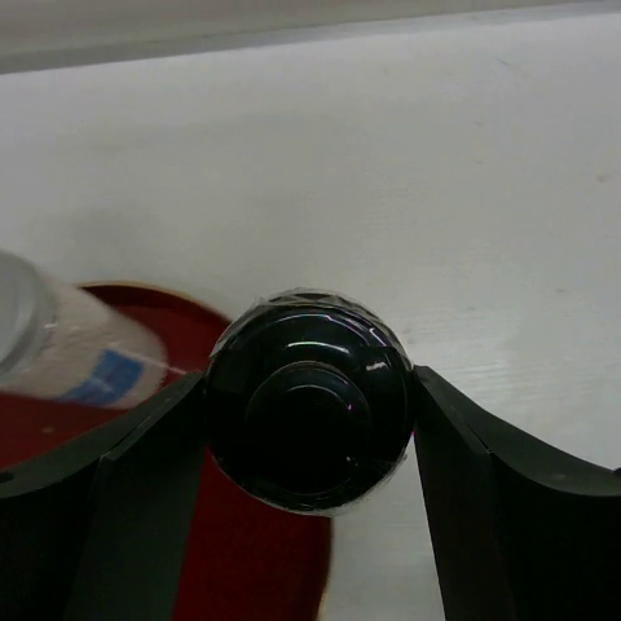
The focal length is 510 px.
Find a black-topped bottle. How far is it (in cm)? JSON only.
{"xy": [312, 421], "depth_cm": 12.1}
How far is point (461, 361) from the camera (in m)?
0.333
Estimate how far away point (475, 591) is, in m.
0.085
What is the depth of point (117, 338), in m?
0.278
